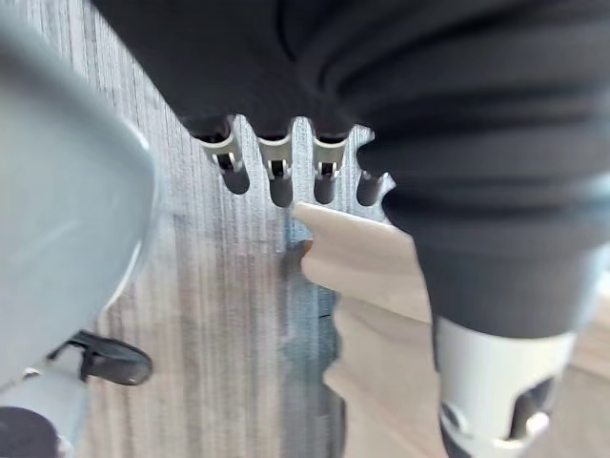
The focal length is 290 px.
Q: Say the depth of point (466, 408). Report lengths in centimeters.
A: 7.2 centimeters.
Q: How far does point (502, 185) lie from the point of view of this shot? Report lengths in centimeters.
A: 5.3 centimeters.
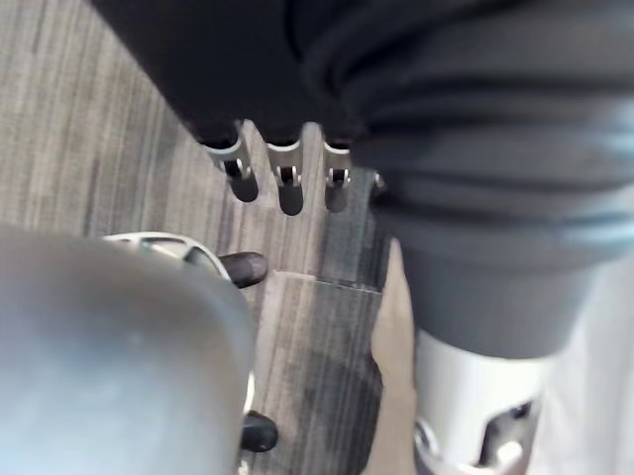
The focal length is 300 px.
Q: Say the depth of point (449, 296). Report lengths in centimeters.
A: 6.0 centimeters.
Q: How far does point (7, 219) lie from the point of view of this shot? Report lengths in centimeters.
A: 51.5 centimeters.
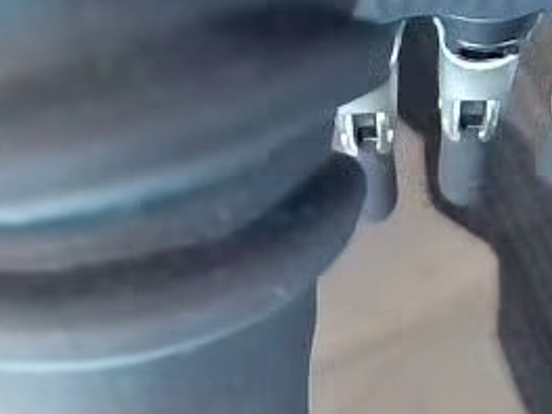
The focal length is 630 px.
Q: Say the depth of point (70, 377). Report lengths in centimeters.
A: 6.8 centimeters.
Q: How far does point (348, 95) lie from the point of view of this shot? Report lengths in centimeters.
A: 6.7 centimeters.
